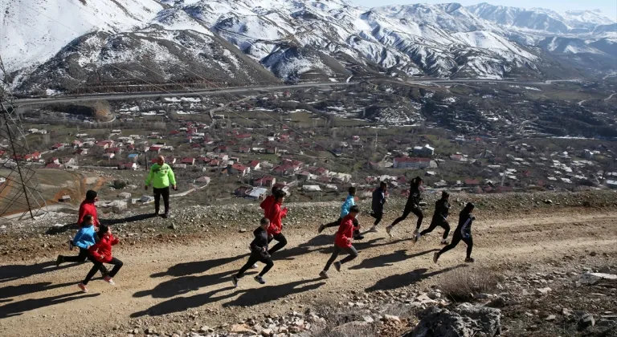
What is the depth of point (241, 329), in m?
5.836
